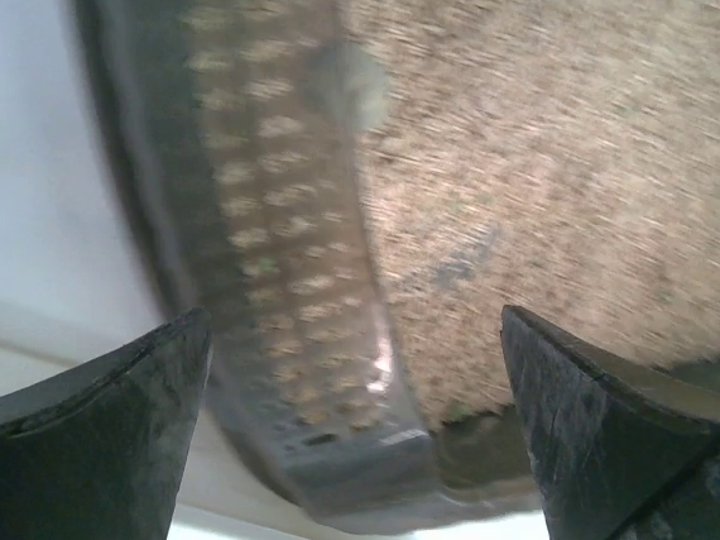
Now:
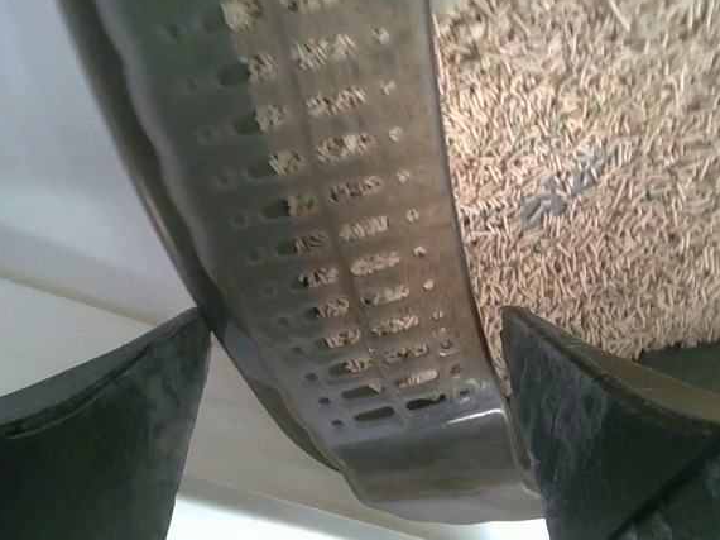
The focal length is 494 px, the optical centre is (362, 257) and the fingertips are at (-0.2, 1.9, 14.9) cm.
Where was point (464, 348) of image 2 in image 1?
[390, 382]
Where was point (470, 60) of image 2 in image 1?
[388, 162]
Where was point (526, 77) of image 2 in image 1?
[429, 175]
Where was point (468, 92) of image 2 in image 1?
[388, 186]
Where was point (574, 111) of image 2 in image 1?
[468, 200]
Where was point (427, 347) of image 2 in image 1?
[361, 380]
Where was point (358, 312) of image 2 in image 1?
[304, 351]
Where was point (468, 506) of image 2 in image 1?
[401, 518]
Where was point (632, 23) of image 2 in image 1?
[499, 141]
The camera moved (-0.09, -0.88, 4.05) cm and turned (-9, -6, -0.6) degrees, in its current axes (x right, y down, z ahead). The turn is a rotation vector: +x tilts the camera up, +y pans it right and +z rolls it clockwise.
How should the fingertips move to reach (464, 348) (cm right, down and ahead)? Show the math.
In image 1: (390, 382)
Lens distortion: small
Corrected for the turn = (390, 382) rotated by (9, 6, 0.6) degrees = (440, 303)
Parallax in y = 303 - 348 = -45 px
Pixels from centre = 303 - 257 = 46 px
Depth = (focal length · move down - pixels from centre · move ahead) / parallax = (494 · (-0.88) - 46 · 4.05) / (-45) = (-434.72 - 186.3) / (-45) = -621.02 / (-45) = 13.8 cm
Right of the camera = (x - centre x) · depth / focal length = (464 - 362) · 13.8 / 494 = 2.8 cm
Down from the camera = (y - centre y) · depth / focal length = (348 - 257) · 13.8 / 494 = 2.5 cm
From the fingertips = (right, down, depth) - fingertips = (2.8, 2.5, 13.8) - (-0.2, 1.9, 14.9) = (3.0, 0.6, -1.1) cm
Between the fingers? maybe
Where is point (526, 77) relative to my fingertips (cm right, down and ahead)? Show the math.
In image 1: (429, 175)
Lens distortion: small
Corrected for the turn = (429, 175) rotated by (9, 6, 0.6) degrees = (488, 91)
Parallax in x = 488 - 526 = -38 px
Pixels from centre = 488 - 362 = 126 px
Depth = (focal length · move right - pixels from centre · move ahead) / parallax = (494 · (-0.09) - 126 · 4.05) / (-38) = (-44.46 - 510.3) / (-38) = -554.76 / (-38) = 14.6 cm
Right of the camera = (x - centre x) · depth / focal length = (526 - 362) · 14.6 / 494 = 4.8 cm
Down from the camera = (y - centre y) · depth / focal length = (77 - 257) · 14.6 / 494 = -5.3 cm
From the fingertips = (right, down, depth) - fingertips = (4.8, -5.3, 14.6) - (-0.2, 1.9, 14.9) = (5.0, -7.2, -0.3) cm
Between the fingers? no
